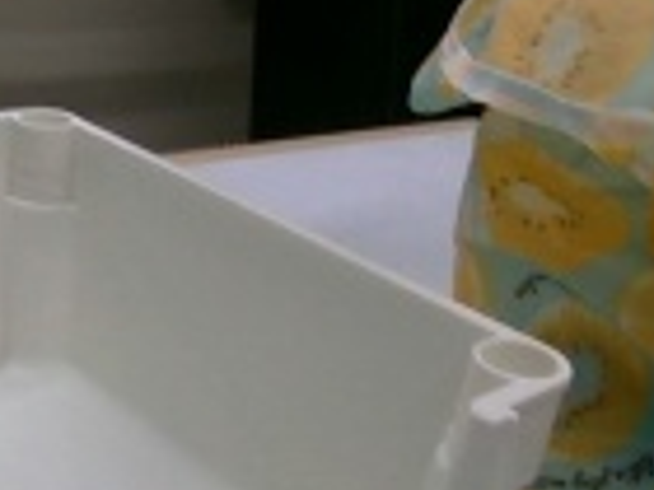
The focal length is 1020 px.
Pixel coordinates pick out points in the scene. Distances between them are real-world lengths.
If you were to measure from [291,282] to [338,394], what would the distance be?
1.19 inches

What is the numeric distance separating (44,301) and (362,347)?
13.1cm

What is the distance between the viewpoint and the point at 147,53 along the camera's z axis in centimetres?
195.4

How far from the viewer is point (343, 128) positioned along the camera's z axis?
1.750 m

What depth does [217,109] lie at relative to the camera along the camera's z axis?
7.042ft

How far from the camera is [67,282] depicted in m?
0.323

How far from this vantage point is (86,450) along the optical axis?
29.2cm

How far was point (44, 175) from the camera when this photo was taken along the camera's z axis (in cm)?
31.4

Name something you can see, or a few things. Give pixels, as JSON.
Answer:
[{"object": "bin", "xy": [259, 422]}]

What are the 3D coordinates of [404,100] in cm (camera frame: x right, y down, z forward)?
(12.5, -23.7, 174.6)

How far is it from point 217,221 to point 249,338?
0.105ft

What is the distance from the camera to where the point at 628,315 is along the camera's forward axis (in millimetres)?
280

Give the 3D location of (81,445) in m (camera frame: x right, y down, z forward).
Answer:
(-0.073, 0.060, 0.294)

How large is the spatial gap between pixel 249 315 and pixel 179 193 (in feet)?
0.132

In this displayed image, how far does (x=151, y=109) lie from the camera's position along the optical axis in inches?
79.16
